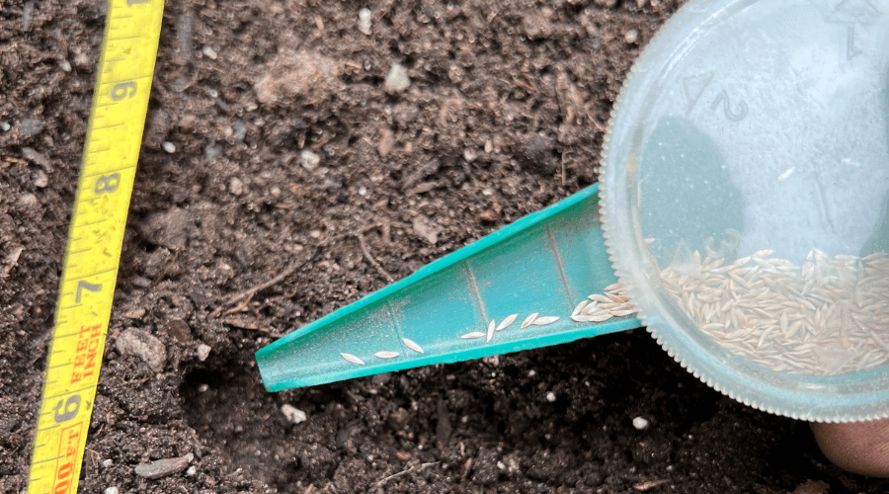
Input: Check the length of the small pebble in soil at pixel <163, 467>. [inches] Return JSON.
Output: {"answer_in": 0.5}
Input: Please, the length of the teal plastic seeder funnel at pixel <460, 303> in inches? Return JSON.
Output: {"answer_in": 2.9}
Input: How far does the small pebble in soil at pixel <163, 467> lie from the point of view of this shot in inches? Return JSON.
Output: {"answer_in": 7.9}
